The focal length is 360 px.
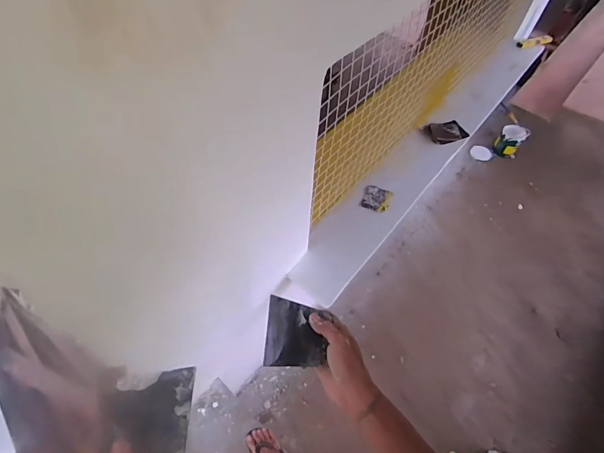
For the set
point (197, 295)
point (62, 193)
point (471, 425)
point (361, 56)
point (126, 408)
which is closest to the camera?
point (126, 408)

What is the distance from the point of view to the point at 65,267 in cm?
116.2

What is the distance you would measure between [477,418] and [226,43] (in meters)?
2.075

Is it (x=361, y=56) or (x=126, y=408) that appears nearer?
(x=126, y=408)

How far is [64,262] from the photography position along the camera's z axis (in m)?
1.157

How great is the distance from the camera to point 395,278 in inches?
85.58

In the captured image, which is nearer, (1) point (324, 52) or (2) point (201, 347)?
(1) point (324, 52)

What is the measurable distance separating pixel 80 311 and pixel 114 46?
856 mm

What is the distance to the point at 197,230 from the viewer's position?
1.325 meters

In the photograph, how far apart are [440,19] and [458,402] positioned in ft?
5.874

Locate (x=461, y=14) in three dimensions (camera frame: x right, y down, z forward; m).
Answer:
(0.633, -0.845, 1.395)

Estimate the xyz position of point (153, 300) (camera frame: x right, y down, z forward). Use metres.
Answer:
(-0.542, 0.268, 1.337)

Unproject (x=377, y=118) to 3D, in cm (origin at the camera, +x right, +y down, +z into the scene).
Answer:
(28.8, -41.4, 136.5)

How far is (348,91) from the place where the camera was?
1031mm

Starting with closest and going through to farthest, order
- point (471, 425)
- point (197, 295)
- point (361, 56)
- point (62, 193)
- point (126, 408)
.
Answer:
point (126, 408), point (361, 56), point (62, 193), point (197, 295), point (471, 425)

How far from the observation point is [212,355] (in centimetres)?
141.7

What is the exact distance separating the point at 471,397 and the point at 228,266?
56.95 inches

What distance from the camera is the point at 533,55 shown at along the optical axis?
81.70 inches

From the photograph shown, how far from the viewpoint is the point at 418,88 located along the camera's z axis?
1470mm

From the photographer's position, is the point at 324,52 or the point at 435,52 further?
the point at 435,52

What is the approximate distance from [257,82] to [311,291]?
2.700 feet

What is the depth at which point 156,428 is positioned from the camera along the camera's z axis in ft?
1.298

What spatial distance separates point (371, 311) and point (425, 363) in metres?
0.384
